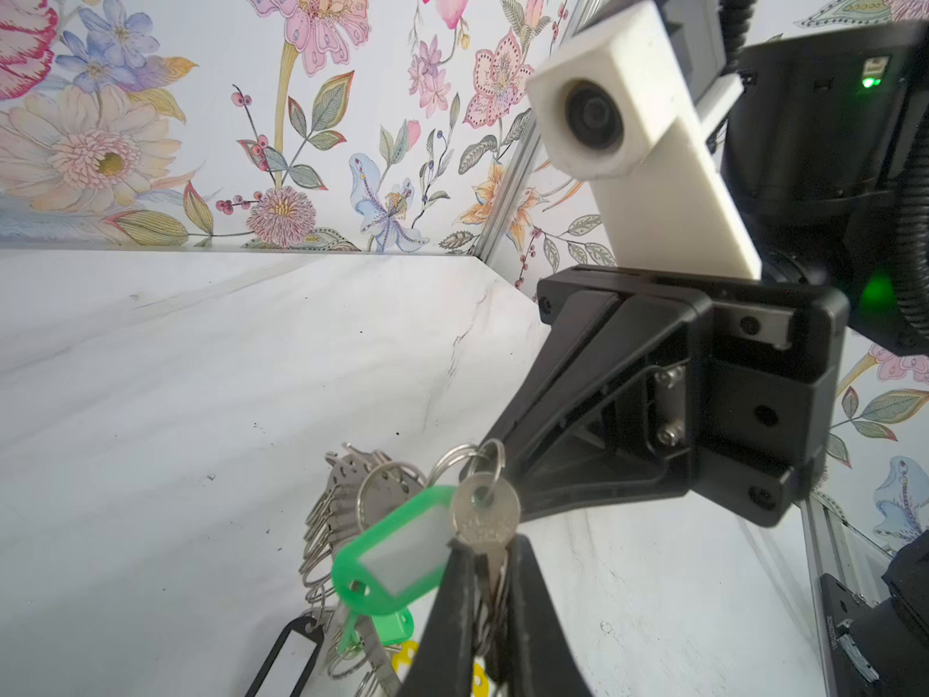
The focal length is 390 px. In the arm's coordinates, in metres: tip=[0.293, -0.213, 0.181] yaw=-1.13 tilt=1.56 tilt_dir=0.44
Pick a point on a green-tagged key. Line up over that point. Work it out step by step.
Green-tagged key: at (390, 564)
Where the gripper would land: (487, 564)
Gap right in the image ~ -0.019 m
Gap up in the image ~ 0.007 m
Image right, in the arm's axes = (cos(yaw), sin(yaw)) = (cos(-1.13), sin(-1.13)) = (0.427, -0.904)
Image up, in the arm's axes = (-sin(yaw), cos(yaw)) = (0.904, 0.427)
Move = gap right * image right + gap up * image up = -0.019 * (0.427, -0.904) + 0.007 * (0.904, 0.427) = (-0.002, 0.020) m
Goal = tip + move = (0.293, -0.213) + (-0.002, 0.020) = (0.291, -0.193) m
Length of the move = sqrt((-0.002)**2 + 0.020**2) = 0.02010 m
Lined up before the move (within 0.02 m)? 0.02010 >= 0.02, so no
